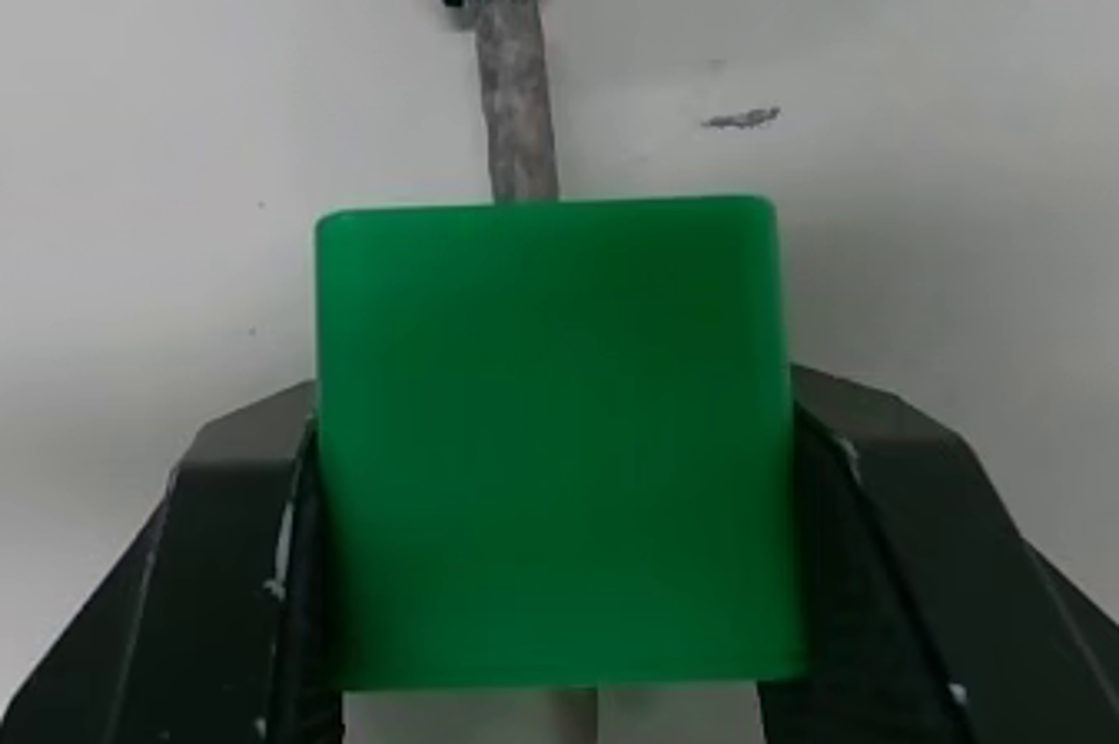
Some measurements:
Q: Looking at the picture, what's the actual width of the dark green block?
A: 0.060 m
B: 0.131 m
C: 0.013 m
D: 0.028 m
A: D: 0.028 m
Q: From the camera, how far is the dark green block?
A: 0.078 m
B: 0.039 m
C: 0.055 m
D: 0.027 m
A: A: 0.078 m
